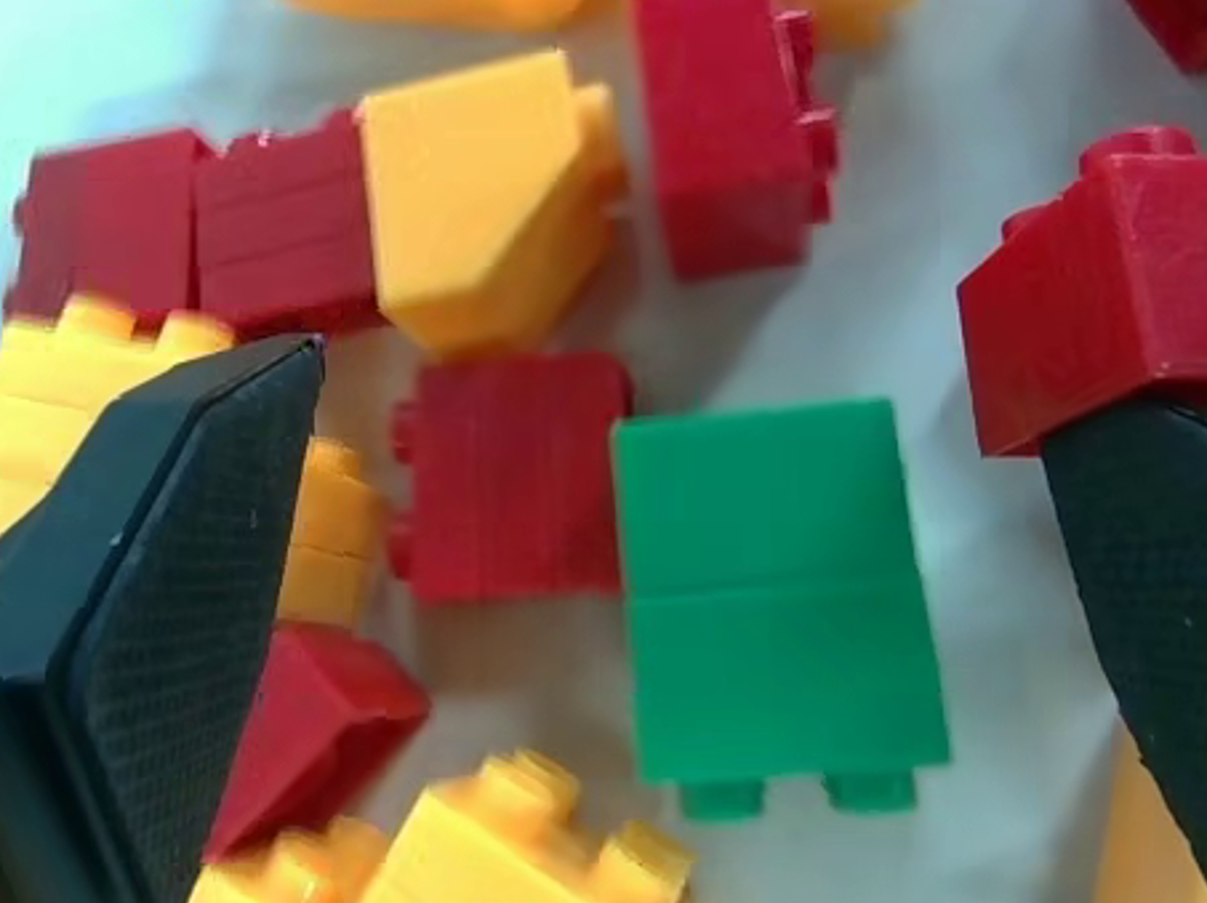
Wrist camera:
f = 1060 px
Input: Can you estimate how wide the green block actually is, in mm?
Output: Close to 29 mm.
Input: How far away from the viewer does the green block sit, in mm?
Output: The camera is 104 mm from the green block.
